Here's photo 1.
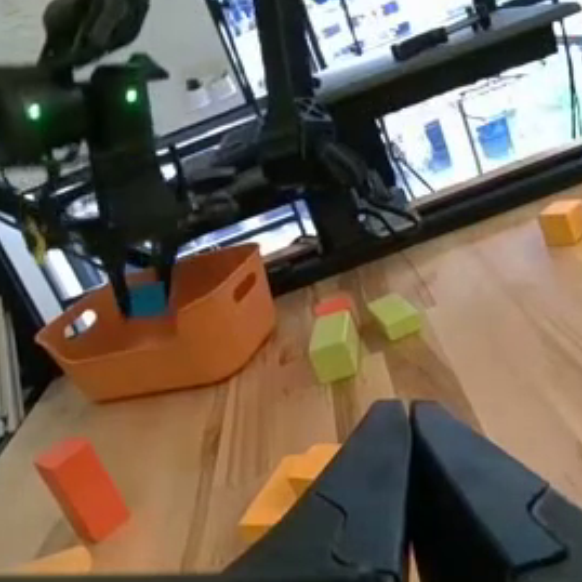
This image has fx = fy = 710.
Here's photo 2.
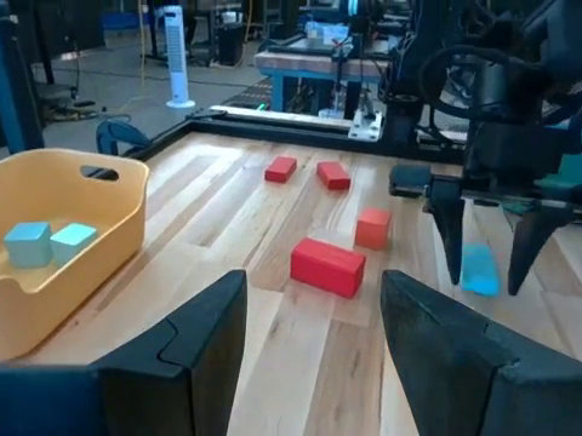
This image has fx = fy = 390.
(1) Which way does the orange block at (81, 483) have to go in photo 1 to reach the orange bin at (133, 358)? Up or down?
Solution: Up
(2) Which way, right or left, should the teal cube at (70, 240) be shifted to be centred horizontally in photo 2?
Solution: Right
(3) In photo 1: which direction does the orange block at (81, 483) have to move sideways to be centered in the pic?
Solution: Right
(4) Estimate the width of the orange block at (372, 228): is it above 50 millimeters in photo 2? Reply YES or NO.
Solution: NO
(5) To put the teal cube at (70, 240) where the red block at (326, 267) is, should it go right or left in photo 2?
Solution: Right
